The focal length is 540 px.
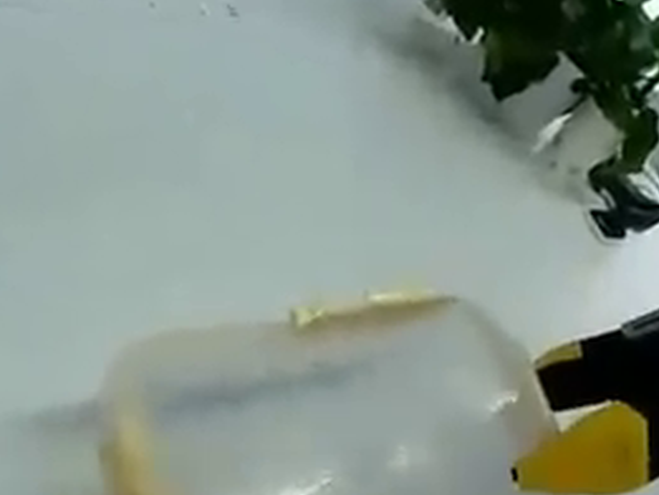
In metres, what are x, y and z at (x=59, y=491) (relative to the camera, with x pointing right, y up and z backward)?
(-0.090, -0.082, -0.150)

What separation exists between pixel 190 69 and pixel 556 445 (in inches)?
11.61

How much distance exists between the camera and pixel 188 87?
1.024ft

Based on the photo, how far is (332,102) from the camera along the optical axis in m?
0.392

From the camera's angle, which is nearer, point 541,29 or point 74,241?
point 74,241

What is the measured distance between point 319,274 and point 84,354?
0.132 metres

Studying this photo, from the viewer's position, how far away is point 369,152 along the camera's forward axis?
0.378 meters

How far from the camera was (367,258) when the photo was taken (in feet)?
1.012

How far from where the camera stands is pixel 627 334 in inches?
8.78

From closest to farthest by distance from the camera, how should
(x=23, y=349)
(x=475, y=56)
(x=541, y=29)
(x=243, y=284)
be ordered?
(x=23, y=349)
(x=243, y=284)
(x=541, y=29)
(x=475, y=56)

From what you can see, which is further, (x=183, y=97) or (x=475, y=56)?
(x=475, y=56)

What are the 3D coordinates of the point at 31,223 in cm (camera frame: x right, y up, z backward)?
(-12.5, 1.2, -20.2)

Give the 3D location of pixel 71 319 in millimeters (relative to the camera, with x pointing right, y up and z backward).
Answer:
(-99, -27, -189)

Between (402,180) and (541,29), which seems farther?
(541,29)

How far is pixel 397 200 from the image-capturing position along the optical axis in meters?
0.362

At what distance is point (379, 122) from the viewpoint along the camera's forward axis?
41.5 cm

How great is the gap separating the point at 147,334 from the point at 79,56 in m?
0.181

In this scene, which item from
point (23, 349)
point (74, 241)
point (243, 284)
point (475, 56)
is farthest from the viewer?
point (475, 56)

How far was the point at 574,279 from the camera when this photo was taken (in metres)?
0.465

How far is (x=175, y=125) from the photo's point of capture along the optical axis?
286mm

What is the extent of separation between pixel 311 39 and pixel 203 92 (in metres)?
0.166

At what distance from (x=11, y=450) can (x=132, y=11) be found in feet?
0.990

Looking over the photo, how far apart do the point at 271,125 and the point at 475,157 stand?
8.95 inches
